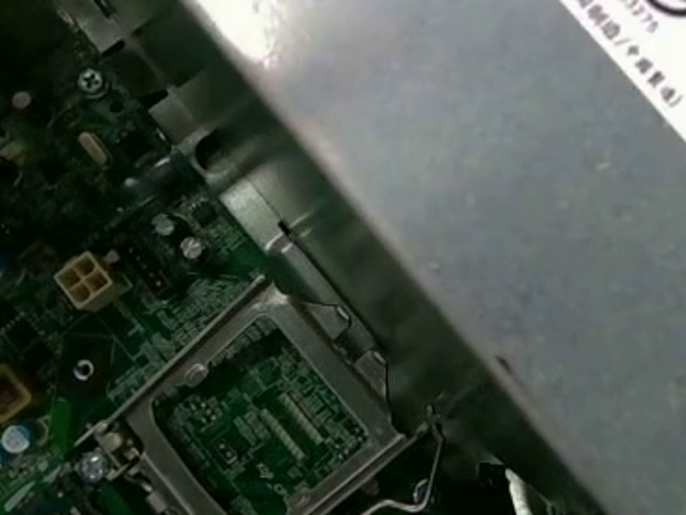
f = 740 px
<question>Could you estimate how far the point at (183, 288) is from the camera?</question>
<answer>18.6 cm</answer>
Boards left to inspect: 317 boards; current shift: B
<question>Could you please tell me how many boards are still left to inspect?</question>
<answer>There are 317 boards left to inspect.</answer>
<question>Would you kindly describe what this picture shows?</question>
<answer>It shows a dim view inside what looks like a computer, with a green circuit board, a square metal-framed socket and a large grey metal box with a white label.</answer>
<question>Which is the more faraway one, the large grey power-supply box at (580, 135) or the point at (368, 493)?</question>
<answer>The point at (368, 493)</answer>
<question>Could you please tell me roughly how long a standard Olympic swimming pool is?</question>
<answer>An Olympic swimming pool is 50 metres long.</answer>
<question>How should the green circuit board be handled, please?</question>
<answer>Please hold it by its edges and ground yourself first, so that static doesn't damage its components.</answer>
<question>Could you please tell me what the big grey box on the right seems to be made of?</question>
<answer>It seems to be made of sheet metal.</answer>
